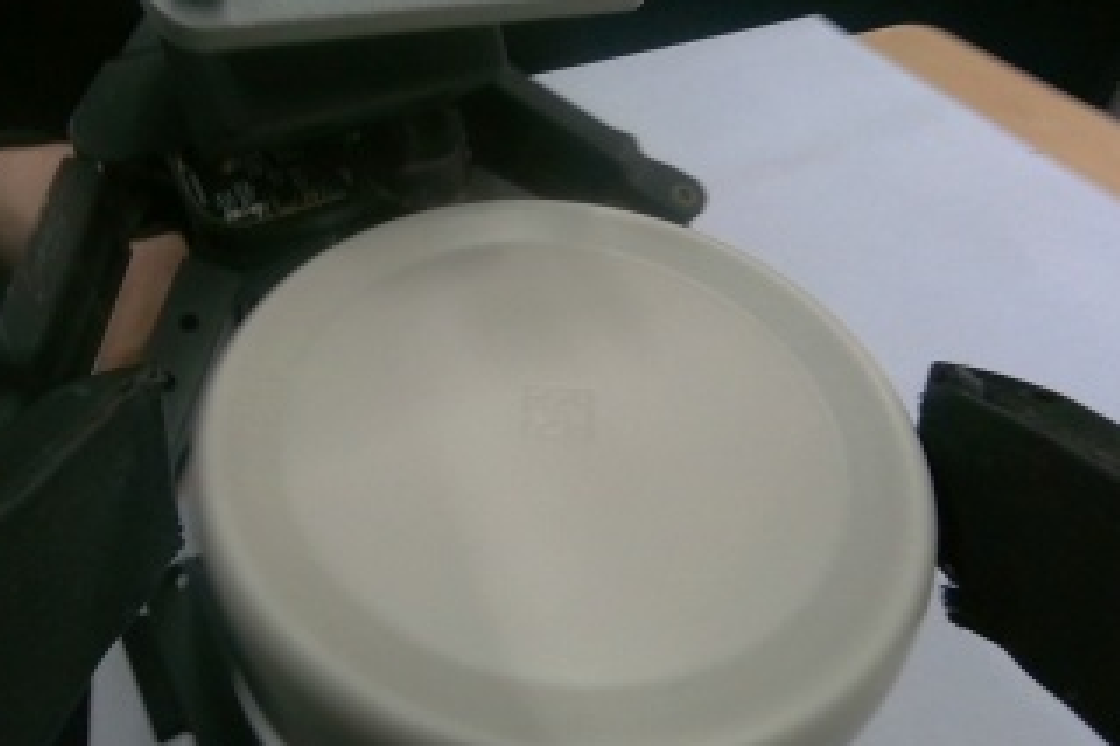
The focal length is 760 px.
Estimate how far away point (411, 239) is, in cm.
9.7
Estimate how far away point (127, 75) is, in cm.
12.3
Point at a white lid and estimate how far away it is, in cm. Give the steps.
Position in the image: (565, 495)
Edges: (197, 479), (928, 485)
Size in the image = sqrt((928 - 197)**2 + (485 - 479)**2) = 731 px
Real size ~ 7.2 cm
Depth = focal length * real size / size in the image = 760 * 7.2 / 731 = 7.5 cm
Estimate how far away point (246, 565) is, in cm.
6.7
